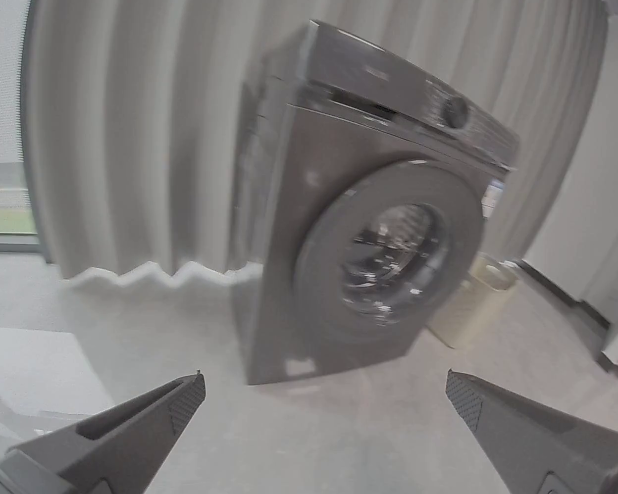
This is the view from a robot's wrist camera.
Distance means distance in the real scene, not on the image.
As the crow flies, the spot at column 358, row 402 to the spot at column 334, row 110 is 778 mm.
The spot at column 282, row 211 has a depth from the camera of 414 mm.
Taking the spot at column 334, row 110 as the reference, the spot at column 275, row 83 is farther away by 87 mm.
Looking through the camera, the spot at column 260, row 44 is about 640 mm away.
